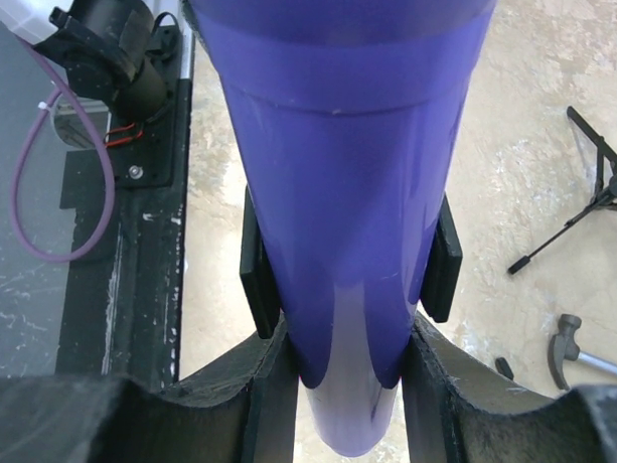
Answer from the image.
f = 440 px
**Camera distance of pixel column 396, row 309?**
Roughly 8.9 cm from the viewpoint.

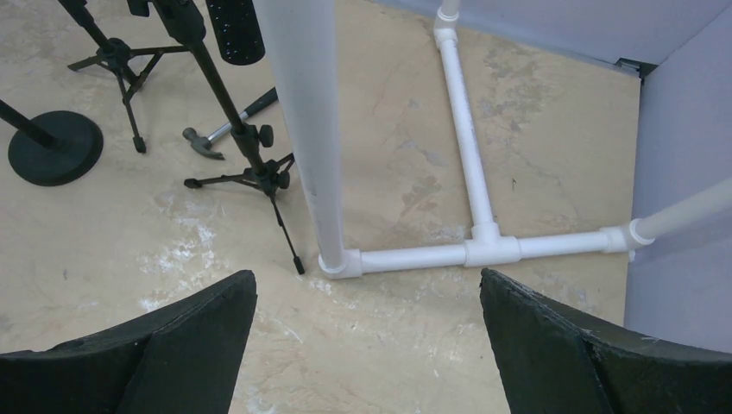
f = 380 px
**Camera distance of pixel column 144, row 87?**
Roughly 54.5 cm from the viewpoint.

